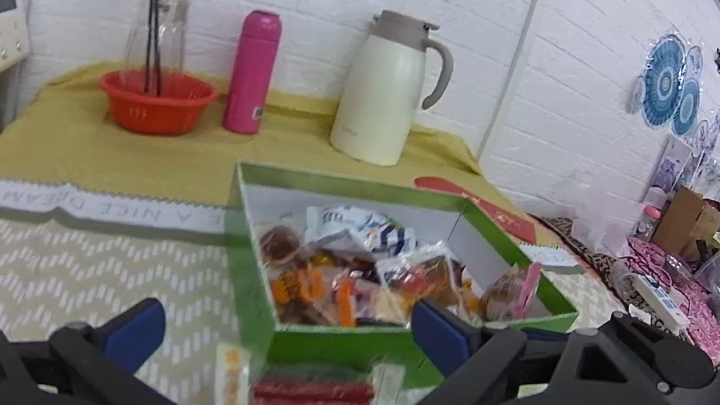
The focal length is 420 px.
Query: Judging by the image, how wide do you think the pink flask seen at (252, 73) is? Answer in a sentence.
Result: The estimated width of the pink flask seen at (252, 73) is 6.3cm.
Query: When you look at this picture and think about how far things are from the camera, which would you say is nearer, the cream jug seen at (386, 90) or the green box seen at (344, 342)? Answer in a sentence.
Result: Comparing the cream jug seen at (386, 90) and the green box seen at (344, 342), the smaller distance from the camera belongs to the green box.
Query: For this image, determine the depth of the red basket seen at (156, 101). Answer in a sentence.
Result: In camera coordinates, the red basket seen at (156, 101) has a depth of 51.0cm.
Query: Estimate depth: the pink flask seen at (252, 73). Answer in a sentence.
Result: The pink flask seen at (252, 73) is at a depth of 62.1cm.
